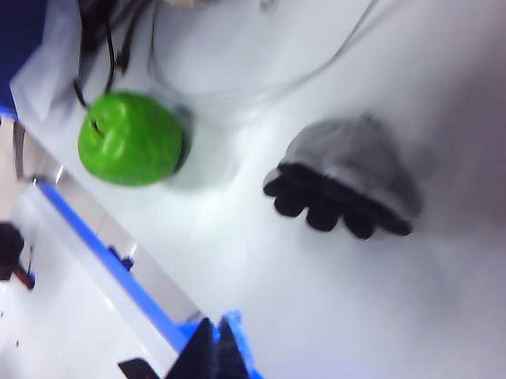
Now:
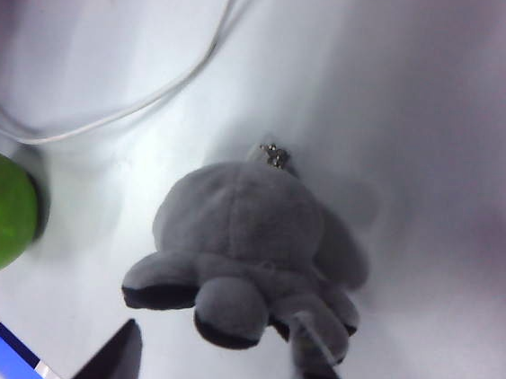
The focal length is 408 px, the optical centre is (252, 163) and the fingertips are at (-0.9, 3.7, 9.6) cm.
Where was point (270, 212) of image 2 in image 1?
[368, 146]
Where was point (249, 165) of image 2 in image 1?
[355, 122]
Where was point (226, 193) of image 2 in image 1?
[342, 129]
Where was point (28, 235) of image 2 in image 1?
[173, 166]
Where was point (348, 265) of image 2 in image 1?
[410, 200]
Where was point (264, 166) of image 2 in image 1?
[365, 124]
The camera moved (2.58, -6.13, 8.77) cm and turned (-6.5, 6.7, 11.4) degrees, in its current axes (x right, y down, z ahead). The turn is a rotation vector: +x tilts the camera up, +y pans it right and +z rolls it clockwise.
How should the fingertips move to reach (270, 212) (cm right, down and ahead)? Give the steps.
In image 1: (368, 146)
Lens distortion: small
Without the rotation = (368, 146) rotated by (6.5, -6.7, -11.4) degrees = (309, 83)
Disparity in y = 83 - 212 = -129 px
Pixels from centre = 83 - 163 = -80 px
Depth = (focal length * move down - pixels from centre * move ahead) / disparity = (408 * (-6.13) - (-80) * 8.77) / (-129) = (-2501.04 - (-701.6)) / (-129) = -1799.44 / (-129) = 13.9 cm
Right of the camera = (x - centre x) * depth / focal length = (270 - 252) * 13.9 / 408 = 0.6 cm
Down from the camera = (y - centre y) * depth / focal length = (212 - 163) * 13.9 / 408 = 1.7 cm
Offset = (right, down, depth) - fingertips = (0.6, 1.7, 13.9) - (-0.9, 3.7, 9.6) = (1.5, -2.0, 4.3) cm
Is that point where the fingertips would close? no
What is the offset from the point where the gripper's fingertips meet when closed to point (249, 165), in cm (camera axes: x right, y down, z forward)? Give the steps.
In image 1: (355, 122)
Lens distortion: small
Without the rotation = (355, 122) rotated by (6.5, -6.7, -11.4) degrees = (293, 61)
Disparity in y = 61 - 165 = -104 px
Pixels from centre = 61 - 163 = -102 px
Depth = (focal length * move down - pixels from centre * move ahead) / disparity = (408 * (-6.13) - (-102) * 8.77) / (-104) = (-2501.04 - (-894.54)) / (-104) = -1606.5 / (-104) = 15.4 cm
Right of the camera = (x - centre x) * depth / focal length = (249 - 252) * 15.4 / 408 = -0.1 cm
Down from the camera = (y - centre y) * depth / focal length = (165 - 163) * 15.4 / 408 = 0.1 cm
Offset = (right, down, depth) - fingertips = (-0.1, 0.1, 15.4) - (-0.9, 3.7, 9.6) = (0.8, -3.6, 5.8) cm
Is that point where the fingertips would close? no
